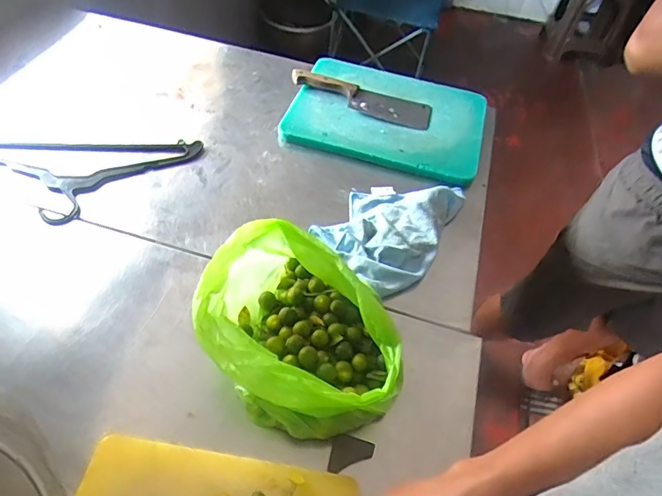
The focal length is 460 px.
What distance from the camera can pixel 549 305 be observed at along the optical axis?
3.218ft

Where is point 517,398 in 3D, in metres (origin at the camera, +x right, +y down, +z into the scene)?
(0.575, 0.464, 1.417)

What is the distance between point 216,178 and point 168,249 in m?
0.179

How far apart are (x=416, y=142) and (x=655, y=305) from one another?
55.8 centimetres

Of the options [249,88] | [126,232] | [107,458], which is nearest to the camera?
[107,458]

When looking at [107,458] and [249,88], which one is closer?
[107,458]

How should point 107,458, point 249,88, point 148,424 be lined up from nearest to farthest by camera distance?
point 107,458 → point 148,424 → point 249,88

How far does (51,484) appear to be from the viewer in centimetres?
44.4

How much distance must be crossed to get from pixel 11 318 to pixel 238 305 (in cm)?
30.0

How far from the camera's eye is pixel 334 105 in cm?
96.1

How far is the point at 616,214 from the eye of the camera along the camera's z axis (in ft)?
2.744

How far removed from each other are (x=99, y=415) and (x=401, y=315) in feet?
1.379

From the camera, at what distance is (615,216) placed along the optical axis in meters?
0.836

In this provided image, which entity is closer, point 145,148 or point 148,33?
point 145,148

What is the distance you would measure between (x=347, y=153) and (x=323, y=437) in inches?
20.79

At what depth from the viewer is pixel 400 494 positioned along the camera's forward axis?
44.5 cm

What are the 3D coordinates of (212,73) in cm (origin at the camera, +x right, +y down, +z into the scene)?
(-26.4, -38.8, 102.4)

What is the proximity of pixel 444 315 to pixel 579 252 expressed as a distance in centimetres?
37.2

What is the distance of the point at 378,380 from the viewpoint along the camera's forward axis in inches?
23.28

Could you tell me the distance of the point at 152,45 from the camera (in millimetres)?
1034

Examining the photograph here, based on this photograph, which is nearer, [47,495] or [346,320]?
[47,495]

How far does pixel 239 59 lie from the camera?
3.488 ft

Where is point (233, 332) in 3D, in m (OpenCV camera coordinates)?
(-0.117, 0.102, 0.556)
